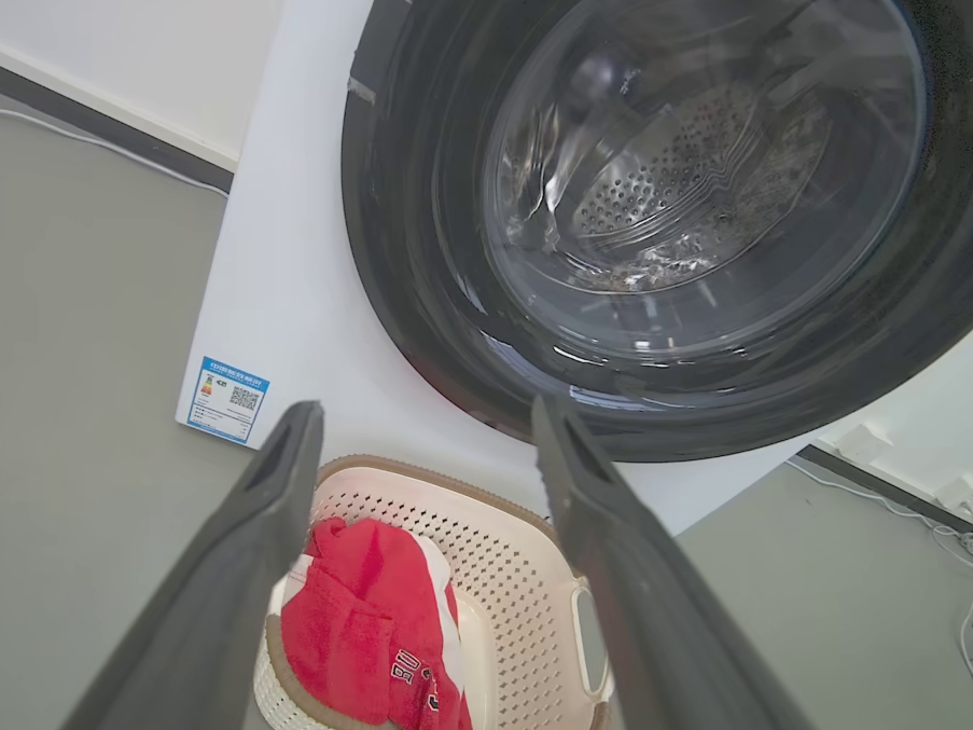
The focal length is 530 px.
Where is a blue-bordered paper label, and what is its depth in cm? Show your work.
Location: (228, 394)
Opposite edges: (195, 389), (256, 413)
Size in the image = sqrt((256 - 195)^2 + (413 - 389)^2) = 66 px
True size ≈ 6.4 cm
Depth = focal length * true size / size in the image = 530 * 6.4 / 66 = 51.4 cm
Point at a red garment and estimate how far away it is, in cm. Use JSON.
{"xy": [373, 642], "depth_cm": 39.7}
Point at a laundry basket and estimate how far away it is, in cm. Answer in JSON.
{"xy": [536, 699], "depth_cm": 47.2}
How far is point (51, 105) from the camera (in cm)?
93.8
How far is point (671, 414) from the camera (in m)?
0.437
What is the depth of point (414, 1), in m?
0.297
